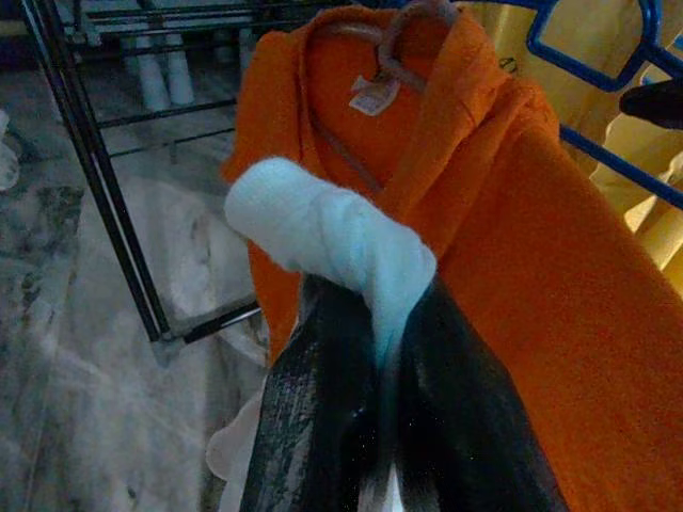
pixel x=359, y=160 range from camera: 221 mm
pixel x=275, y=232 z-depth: 75 mm
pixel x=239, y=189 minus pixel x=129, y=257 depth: -608 mm
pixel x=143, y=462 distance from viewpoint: 707 mm
